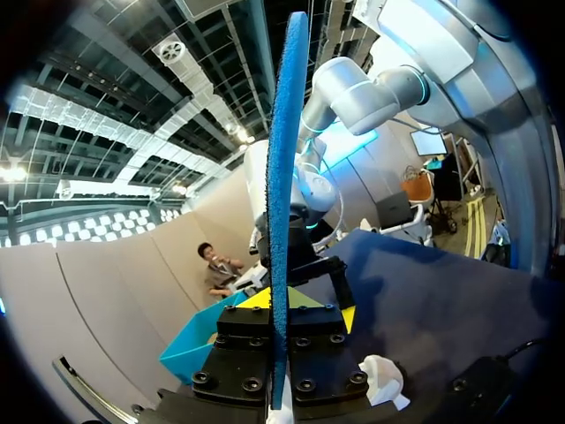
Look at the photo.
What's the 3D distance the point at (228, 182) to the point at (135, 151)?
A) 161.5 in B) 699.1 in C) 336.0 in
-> A) 161.5 in
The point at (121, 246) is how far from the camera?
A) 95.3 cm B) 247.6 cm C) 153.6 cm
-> C) 153.6 cm
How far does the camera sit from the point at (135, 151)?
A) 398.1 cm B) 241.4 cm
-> A) 398.1 cm
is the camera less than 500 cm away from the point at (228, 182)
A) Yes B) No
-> A) Yes
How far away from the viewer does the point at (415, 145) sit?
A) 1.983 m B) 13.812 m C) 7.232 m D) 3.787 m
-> A) 1.983 m
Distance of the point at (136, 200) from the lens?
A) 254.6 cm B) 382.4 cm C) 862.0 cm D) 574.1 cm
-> D) 574.1 cm
